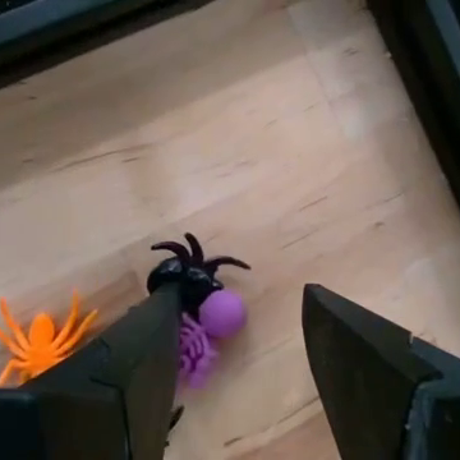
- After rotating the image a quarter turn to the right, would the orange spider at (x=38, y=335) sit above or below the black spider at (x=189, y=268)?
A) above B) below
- A) above
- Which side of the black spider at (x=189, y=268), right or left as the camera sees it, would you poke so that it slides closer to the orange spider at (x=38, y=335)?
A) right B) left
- A) right
